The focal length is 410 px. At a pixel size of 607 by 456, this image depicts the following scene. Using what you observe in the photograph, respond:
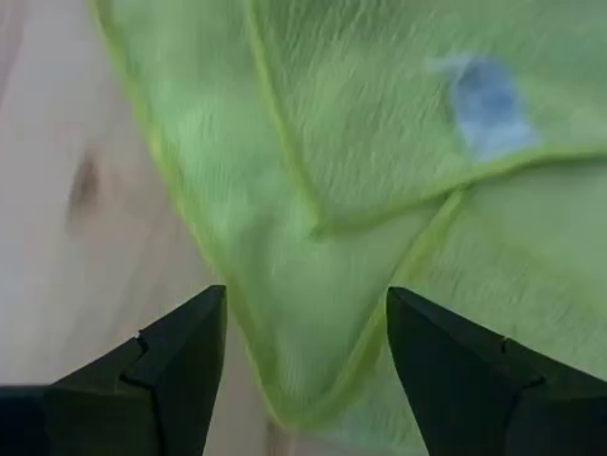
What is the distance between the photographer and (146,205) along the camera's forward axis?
129 mm

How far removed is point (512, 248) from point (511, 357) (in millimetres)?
74

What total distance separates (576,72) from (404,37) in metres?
0.059

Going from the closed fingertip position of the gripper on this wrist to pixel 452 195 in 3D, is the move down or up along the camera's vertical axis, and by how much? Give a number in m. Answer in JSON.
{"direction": "up", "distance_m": 0.030}

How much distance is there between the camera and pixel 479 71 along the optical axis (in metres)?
0.142

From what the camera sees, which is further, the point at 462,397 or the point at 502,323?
the point at 502,323

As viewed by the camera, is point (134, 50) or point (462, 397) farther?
point (134, 50)

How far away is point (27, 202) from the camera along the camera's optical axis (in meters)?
0.126

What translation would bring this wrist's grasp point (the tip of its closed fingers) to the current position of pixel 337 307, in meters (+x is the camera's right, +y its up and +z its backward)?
(0.009, -0.004, -0.016)

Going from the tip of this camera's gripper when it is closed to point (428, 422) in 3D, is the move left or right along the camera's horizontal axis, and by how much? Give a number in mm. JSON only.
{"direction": "right", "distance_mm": 25}

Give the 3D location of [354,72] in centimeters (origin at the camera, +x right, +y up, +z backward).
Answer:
(1.7, 5.2, -13.9)

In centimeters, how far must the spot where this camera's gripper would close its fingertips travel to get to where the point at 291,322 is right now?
1.7

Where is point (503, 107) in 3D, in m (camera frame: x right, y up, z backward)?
(0.066, 0.040, -0.141)

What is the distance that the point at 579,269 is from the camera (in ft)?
0.447

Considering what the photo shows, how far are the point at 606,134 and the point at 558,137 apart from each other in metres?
0.016

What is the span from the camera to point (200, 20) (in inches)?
5.59

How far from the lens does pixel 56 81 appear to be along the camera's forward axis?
135mm

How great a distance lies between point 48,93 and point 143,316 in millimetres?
84

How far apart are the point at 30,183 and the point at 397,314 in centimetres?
12.1

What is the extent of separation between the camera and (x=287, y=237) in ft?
0.421

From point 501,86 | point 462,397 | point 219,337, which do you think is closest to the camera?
point 462,397

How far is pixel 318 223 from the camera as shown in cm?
12.9

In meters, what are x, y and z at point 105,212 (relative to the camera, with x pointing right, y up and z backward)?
(-0.064, 0.005, -0.128)

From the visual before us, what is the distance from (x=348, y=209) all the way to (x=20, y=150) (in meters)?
0.110

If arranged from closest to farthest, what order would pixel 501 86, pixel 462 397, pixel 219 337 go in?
1. pixel 462 397
2. pixel 219 337
3. pixel 501 86

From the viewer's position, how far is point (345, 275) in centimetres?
12.8
